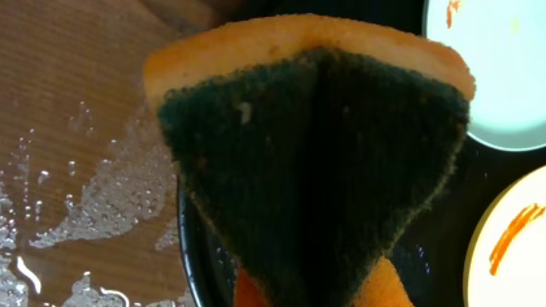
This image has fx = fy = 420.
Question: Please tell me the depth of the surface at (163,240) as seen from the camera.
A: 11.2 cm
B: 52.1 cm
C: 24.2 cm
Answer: C: 24.2 cm

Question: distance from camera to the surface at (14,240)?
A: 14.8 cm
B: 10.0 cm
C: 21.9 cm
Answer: C: 21.9 cm

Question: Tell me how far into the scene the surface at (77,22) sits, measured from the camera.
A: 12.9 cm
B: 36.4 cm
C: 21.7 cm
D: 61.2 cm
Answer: C: 21.7 cm

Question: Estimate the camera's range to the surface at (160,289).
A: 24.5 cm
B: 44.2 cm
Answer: A: 24.5 cm

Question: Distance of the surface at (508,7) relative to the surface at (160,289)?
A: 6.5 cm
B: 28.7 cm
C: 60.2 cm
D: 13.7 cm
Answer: B: 28.7 cm

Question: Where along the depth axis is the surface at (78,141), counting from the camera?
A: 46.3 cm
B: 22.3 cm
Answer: B: 22.3 cm

